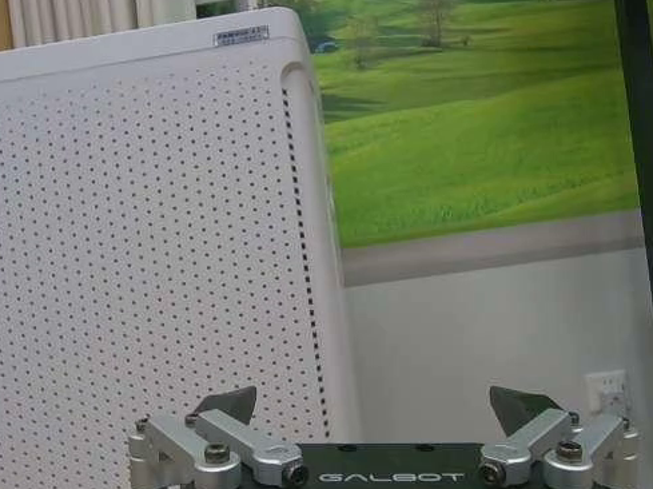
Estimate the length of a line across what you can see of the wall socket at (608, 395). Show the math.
True span ≈ 7.9 cm
Edges: (587, 398), (626, 393)
Span in the image = √((626 - 587)² + (398 - 393)²) = 39 px
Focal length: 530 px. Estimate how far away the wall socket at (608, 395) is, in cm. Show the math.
Depth = focal length · true span / span in the image = 530 · 7.9 / 39 = 107.4 cm
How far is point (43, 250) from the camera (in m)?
0.669
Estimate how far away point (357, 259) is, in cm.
116.7
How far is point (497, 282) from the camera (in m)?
1.145
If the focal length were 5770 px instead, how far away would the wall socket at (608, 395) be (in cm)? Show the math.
Depth = focal length · true span / span in the image = 5770 · 7.9 / 39 = 1168.8 cm
